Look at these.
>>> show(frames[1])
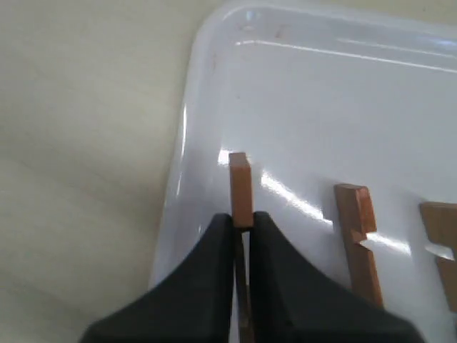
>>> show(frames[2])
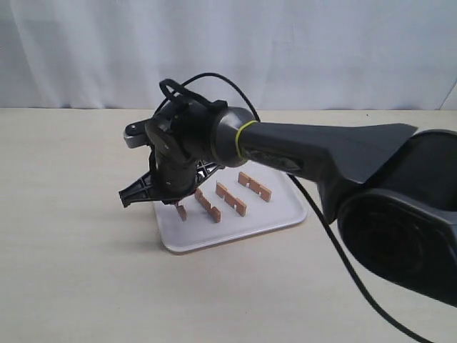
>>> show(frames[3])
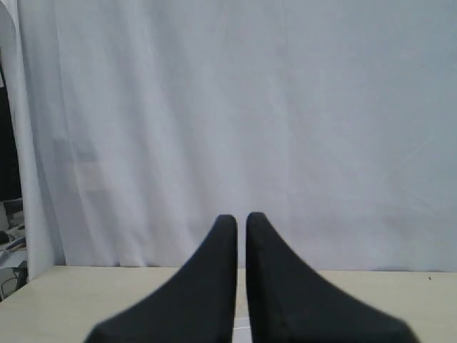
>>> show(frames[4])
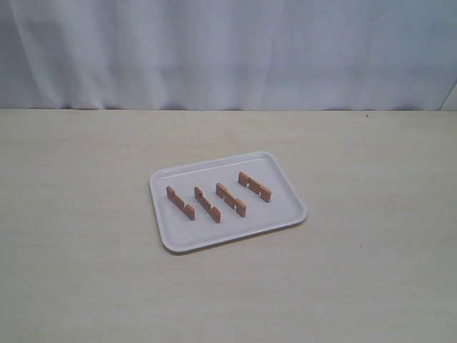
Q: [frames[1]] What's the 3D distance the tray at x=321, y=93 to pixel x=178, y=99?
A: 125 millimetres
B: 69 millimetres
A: B: 69 millimetres
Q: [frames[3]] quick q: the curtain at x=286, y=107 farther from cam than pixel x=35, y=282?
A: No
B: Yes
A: A: No
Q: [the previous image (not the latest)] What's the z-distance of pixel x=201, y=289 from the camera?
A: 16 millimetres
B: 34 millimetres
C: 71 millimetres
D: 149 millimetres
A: C: 71 millimetres
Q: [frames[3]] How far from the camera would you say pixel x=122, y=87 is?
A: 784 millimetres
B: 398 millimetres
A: A: 784 millimetres
